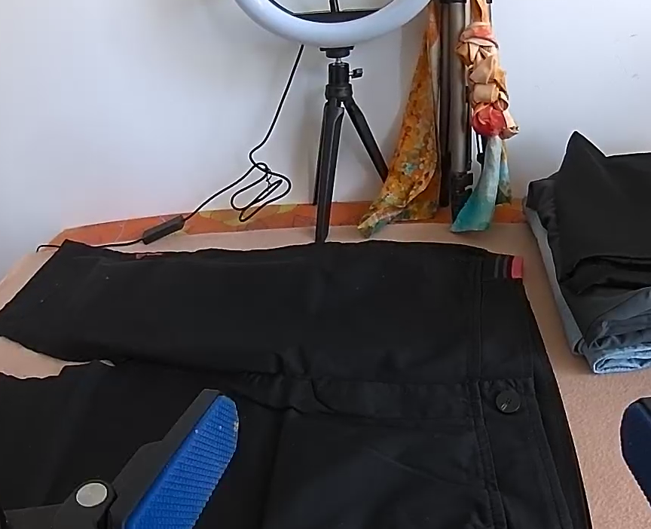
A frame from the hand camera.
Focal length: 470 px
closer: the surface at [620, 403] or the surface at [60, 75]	The surface at [620, 403].
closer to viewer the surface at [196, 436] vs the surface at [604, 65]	The surface at [196, 436].
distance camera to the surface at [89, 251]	61.2 cm.
